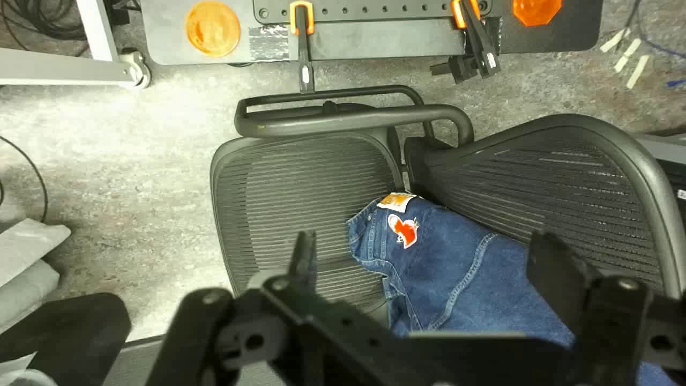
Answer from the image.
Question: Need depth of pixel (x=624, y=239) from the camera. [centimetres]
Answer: 44

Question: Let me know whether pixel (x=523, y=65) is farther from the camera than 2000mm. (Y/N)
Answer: N.

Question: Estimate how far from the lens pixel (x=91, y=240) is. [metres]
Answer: 1.43

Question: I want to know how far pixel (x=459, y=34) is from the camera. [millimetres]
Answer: 544

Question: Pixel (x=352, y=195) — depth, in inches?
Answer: 37

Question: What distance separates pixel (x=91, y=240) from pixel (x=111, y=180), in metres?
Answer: 0.25

